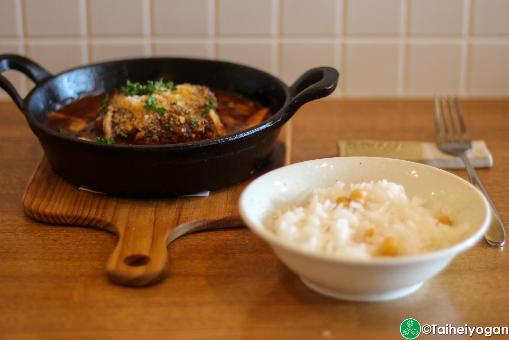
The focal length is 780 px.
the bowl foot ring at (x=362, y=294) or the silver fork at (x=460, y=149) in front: the bowl foot ring
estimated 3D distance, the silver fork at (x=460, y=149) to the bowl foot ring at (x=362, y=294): 21 cm
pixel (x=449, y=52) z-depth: 79 cm
